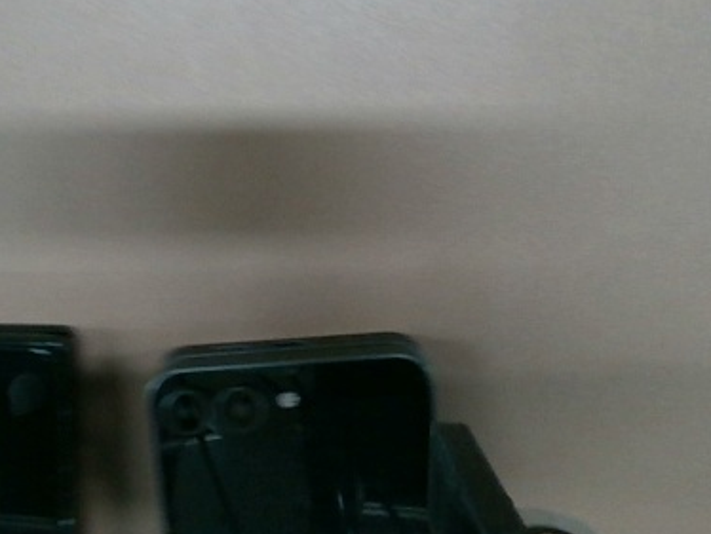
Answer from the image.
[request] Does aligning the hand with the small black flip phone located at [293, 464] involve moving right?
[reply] Yep.
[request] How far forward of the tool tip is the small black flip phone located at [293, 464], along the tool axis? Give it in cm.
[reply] About 1.7 cm.
